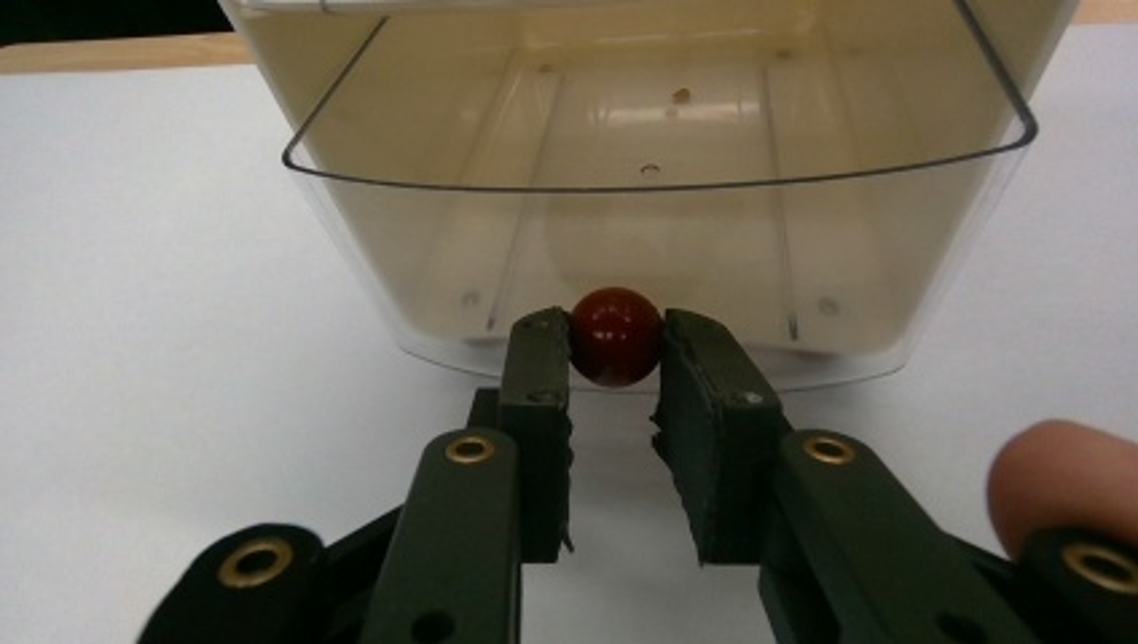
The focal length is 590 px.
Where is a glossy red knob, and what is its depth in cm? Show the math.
Position in the image: (615, 334)
Endpoints: (615, 288), (615, 385)
Apparent size = 385 - 288 = 97 px
Actual size ≈ 1.7 cm
Distance from the camera = focal length · actual size / apparent size = 590 · 1.7 / 97 = 10.3 cm
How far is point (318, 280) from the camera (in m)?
0.209
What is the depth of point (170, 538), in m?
0.154
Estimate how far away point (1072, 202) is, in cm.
17.7
